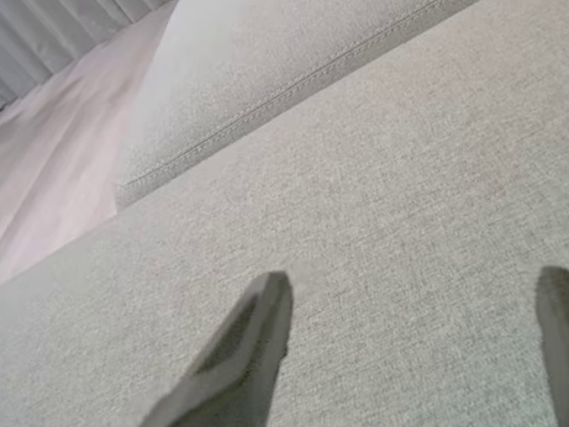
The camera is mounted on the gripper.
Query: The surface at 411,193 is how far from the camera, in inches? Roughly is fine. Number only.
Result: 9
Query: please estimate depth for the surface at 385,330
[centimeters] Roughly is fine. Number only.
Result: 19
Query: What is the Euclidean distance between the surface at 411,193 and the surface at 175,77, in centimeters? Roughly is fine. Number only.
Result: 50
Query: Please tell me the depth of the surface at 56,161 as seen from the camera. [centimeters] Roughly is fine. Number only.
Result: 232
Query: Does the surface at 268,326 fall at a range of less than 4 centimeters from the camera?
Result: no
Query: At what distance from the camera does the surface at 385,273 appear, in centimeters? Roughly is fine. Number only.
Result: 21
